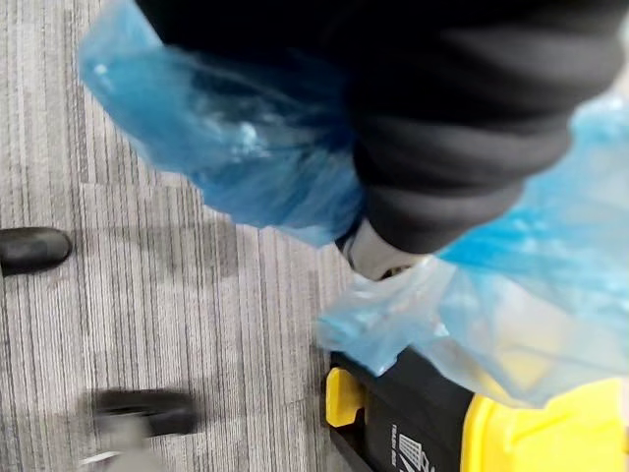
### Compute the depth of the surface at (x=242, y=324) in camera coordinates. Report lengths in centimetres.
63.7cm

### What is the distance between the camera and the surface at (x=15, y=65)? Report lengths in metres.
0.460m

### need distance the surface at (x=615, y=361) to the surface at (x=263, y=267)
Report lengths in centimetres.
59.4cm

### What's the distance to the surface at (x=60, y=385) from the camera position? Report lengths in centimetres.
49.2cm

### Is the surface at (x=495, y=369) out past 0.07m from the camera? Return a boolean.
True

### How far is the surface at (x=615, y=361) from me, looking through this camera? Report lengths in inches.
4.9in

